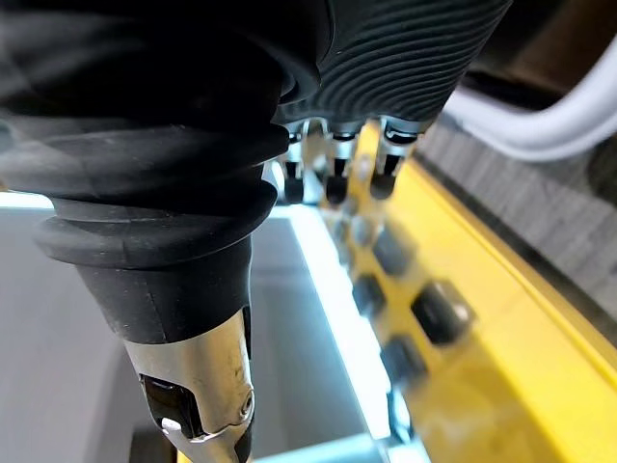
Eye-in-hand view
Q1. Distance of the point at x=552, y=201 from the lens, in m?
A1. 0.559 metres

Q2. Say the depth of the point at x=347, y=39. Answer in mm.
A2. 66 millimetres

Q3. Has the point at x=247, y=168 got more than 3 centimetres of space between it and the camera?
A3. yes

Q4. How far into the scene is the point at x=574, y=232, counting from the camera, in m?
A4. 0.530 metres

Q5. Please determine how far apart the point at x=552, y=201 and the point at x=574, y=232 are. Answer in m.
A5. 0.071 metres

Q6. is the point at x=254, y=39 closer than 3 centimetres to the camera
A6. no

